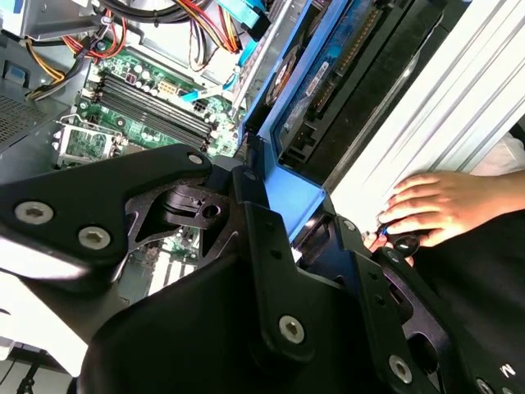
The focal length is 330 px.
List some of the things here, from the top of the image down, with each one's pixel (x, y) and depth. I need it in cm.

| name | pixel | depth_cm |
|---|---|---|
| black cable bundle | [175, 13] | 30.0 |
| black cable bundle | [42, 92] | 35.1 |
| green motherboard | [95, 130] | 38.2 |

